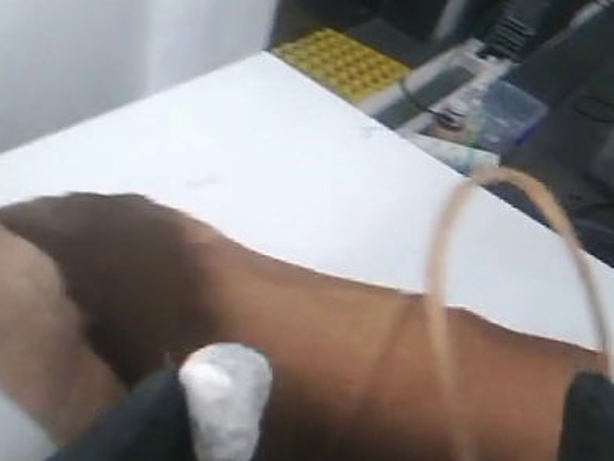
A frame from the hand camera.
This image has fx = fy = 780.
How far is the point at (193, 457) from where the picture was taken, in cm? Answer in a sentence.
The point at (193, 457) appears at a camera distance of 11.8 cm.

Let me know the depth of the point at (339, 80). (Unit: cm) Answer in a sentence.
Looking through the camera, the point at (339, 80) is about 207.4 cm away.

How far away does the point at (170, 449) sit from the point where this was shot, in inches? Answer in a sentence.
Along the camera's viewing axis, the point at (170, 449) is 4.2 in out.

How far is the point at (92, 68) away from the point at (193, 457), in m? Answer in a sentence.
In the real scene, the point at (92, 68) and the point at (193, 457) are separated by 0.674 m, point to point.

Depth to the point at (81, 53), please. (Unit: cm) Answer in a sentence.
Seen from the camera, the point at (81, 53) lies at a depth of 71.7 cm.

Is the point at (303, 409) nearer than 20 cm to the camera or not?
No

